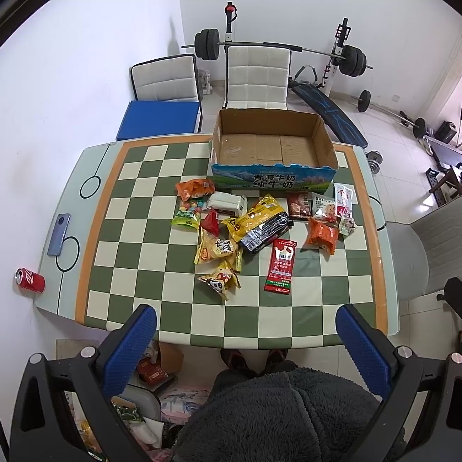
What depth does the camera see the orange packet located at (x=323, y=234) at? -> 52.7 cm
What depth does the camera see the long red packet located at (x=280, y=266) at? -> 52.8 cm
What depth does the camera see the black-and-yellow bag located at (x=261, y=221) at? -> 53.8 cm
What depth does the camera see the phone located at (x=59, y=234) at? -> 54.6 cm
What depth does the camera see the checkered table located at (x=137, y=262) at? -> 53.0 cm
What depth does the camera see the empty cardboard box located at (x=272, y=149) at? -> 67.3 cm
